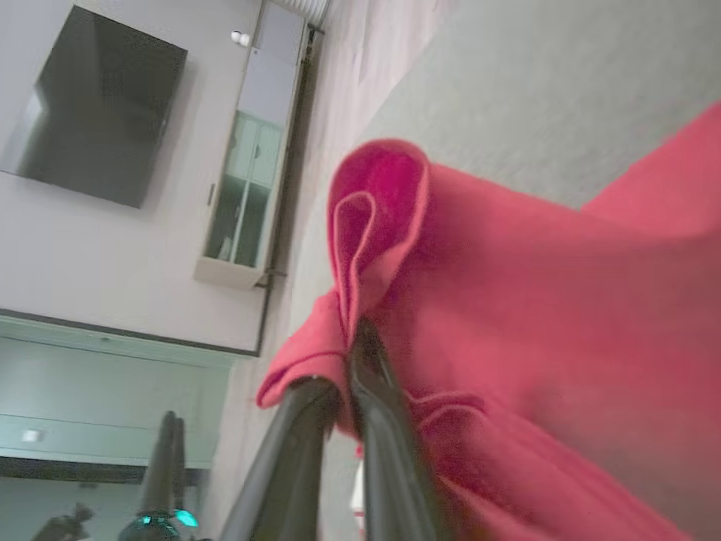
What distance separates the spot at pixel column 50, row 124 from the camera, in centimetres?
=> Close to 205.8 centimetres.
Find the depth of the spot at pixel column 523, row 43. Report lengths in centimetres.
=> Its depth is about 21.8 centimetres.
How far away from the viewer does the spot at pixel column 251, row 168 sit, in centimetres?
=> The depth is 226.9 centimetres.
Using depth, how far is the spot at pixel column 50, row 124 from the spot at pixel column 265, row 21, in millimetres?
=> roughly 1532 millimetres
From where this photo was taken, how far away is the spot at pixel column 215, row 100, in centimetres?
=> Approximately 268.9 centimetres.
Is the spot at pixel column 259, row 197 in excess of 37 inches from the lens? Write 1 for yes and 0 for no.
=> 1
